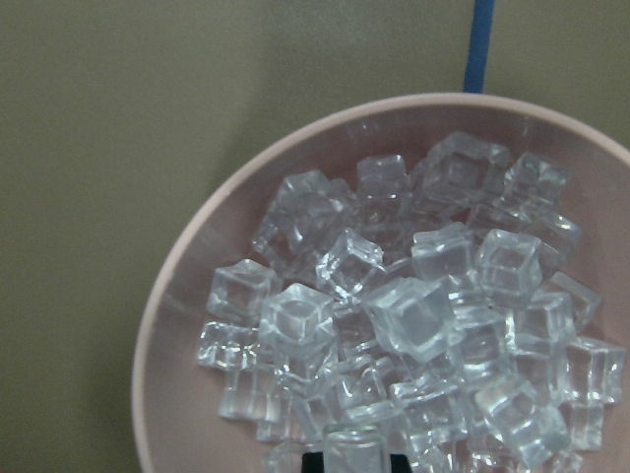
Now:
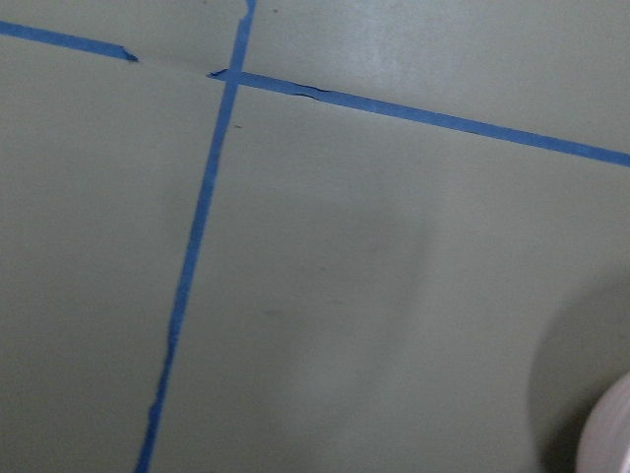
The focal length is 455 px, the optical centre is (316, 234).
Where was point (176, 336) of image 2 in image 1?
out of view
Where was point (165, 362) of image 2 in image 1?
out of view
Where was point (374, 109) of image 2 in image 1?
out of view
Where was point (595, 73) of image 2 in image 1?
out of view
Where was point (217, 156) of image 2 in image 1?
out of view
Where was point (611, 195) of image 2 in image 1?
out of view
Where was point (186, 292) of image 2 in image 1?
out of view
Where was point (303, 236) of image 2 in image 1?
out of view
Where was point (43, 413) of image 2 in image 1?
out of view
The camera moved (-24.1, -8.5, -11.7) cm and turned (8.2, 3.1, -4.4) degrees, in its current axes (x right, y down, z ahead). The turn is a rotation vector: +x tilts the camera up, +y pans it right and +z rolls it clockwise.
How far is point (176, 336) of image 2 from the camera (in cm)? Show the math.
In image 1: out of view, so can't triangulate
Depth: about 33.8 cm
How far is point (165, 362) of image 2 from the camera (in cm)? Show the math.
In image 1: out of view, so can't triangulate
Depth: about 33.7 cm
